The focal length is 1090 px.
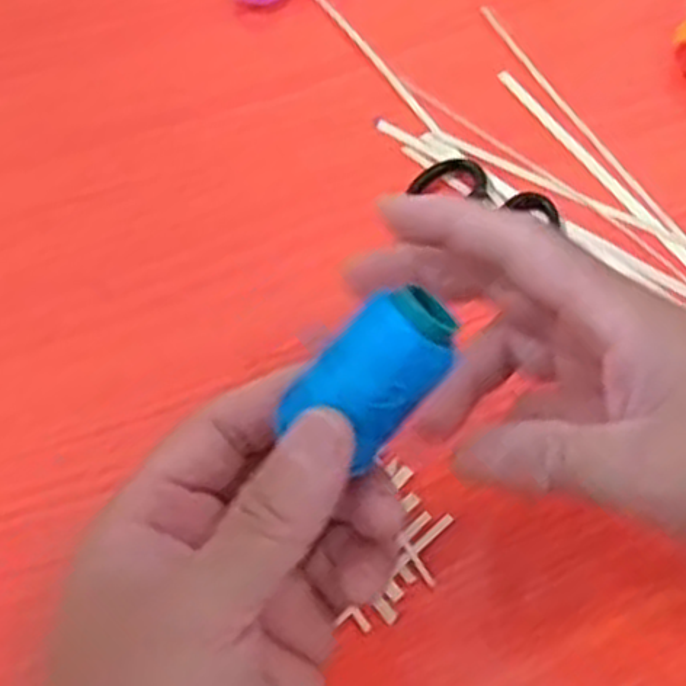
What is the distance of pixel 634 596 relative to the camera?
1.229 feet

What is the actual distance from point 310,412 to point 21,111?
0.292m

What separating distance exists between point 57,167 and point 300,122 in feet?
0.342

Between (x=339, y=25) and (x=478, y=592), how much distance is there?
0.916ft

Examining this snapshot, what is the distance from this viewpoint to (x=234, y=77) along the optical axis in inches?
20.09

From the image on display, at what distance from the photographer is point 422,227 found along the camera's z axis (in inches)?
12.47

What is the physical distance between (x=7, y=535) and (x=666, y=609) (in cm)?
23.0

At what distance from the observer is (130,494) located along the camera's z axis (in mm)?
298

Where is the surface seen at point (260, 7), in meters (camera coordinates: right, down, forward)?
(-0.038, -0.161, 0.529)

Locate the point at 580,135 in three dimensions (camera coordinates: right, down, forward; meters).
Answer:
(0.107, -0.094, 0.481)

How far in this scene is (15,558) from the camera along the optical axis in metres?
0.405

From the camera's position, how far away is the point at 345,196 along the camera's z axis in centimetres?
47.2

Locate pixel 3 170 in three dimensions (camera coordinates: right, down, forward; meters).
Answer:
(-0.142, -0.075, 0.496)

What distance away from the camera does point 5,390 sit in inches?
17.34

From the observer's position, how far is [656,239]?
44.9cm

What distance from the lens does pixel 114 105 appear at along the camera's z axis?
1.661 feet
